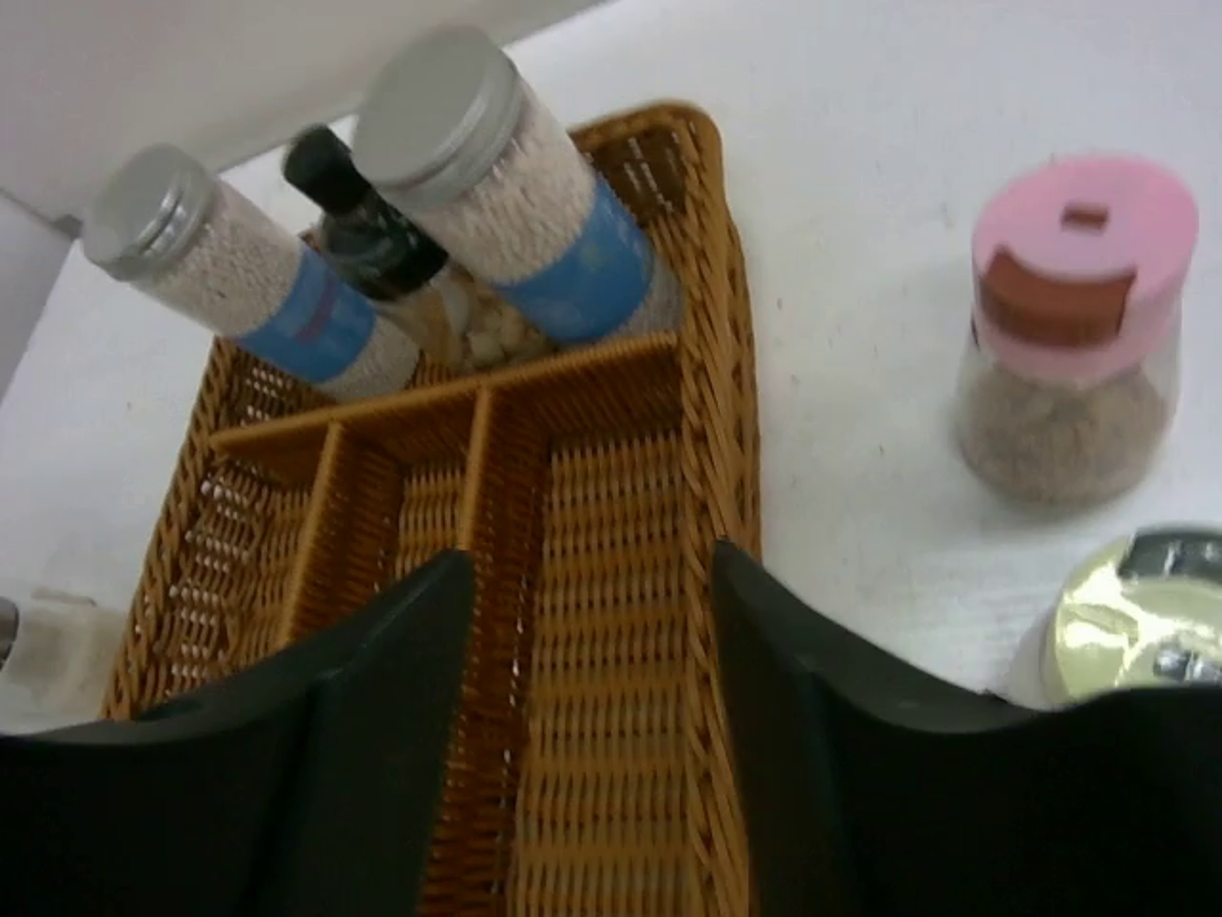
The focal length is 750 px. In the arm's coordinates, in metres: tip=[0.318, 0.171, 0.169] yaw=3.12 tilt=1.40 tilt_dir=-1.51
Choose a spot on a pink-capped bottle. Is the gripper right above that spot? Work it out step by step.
Pink-capped bottle: at (1083, 247)
Spot straight below the gripper: (791, 696)
Offset right in the picture ≈ 0.108 m
Offset up in the picture ≈ 0.071 m
Picture right, in the arm's axes = (cos(yaw), sin(yaw)) = (cos(3.12), sin(3.12)) = (-1.000, 0.022)
Picture up, in the arm's axes = (-sin(yaw), cos(yaw)) = (-0.022, -1.000)
Move = offset right × picture right + offset up × picture up = 0.108 × (-1.000, 0.022) + 0.071 × (-0.022, -1.000) = (-0.110, -0.069) m
Goal = tip + move = (0.318, 0.171) + (-0.110, -0.069) = (0.208, 0.102) m
Distance to move = √((-0.110)² + (-0.069)²) = 0.130 m
Lined up (within 0.02 m)? 0.130 ≥ 0.02, so no
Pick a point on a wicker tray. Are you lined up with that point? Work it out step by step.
Wicker tray: at (587, 472)
Spot straight below the gripper: (791, 696)
Offset right in the picture ≈ -0.076 m
Offset up in the picture ≈ 0.104 m
Picture right, in the arm's axes = (cos(yaw), sin(yaw)) = (cos(3.12), sin(3.12)) = (-1.000, 0.022)
Picture up, in the arm's axes = (-sin(yaw), cos(yaw)) = (-0.022, -1.000)
Move = offset right × picture right + offset up × picture up = -0.076 × (-1.000, 0.022) + 0.104 × (-0.022, -1.000) = (0.074, -0.106) m
Goal = tip + move = (0.318, 0.171) + (0.074, -0.106) = (0.392, 0.065) m
Distance to move = √(0.074² + (-0.106)²) = 0.129 m
Lined up (within 0.02 m)? 0.129 ≥ 0.02, so no
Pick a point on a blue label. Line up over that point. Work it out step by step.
Blue label: at (319, 329)
Spot straight below the gripper: (791, 696)
Offset right in the picture ≈ -0.181 m
Offset up in the picture ≈ 0.175 m
Picture right, in the arm's axes = (cos(yaw), sin(yaw)) = (cos(3.12), sin(3.12)) = (-1.000, 0.022)
Picture up, in the arm's axes = (-sin(yaw), cos(yaw)) = (-0.022, -1.000)
Move = offset right × picture right + offset up × picture up = -0.181 × (-1.000, 0.022) + 0.175 × (-0.022, -1.000) = (0.177, -0.179) m
Goal = tip + move = (0.318, 0.171) + (0.177, -0.179) = (0.495, -0.008) m
Distance to move = √(0.177² + (-0.179)²) = 0.252 m
Lined up before moving (within 0.02 m)? 0.252 ≥ 0.02, so no
